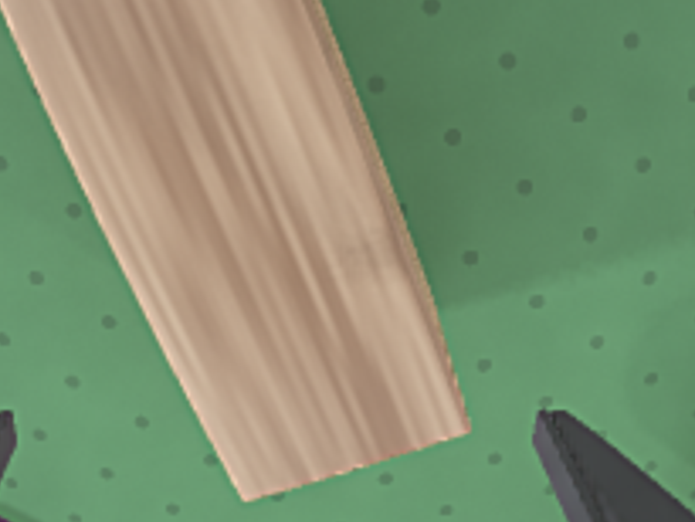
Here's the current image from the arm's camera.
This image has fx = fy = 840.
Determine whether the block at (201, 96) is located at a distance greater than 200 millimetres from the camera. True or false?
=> false
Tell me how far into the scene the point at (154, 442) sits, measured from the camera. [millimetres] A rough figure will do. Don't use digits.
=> two hundred four millimetres
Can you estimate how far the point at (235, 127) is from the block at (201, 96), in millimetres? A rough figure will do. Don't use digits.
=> seven millimetres
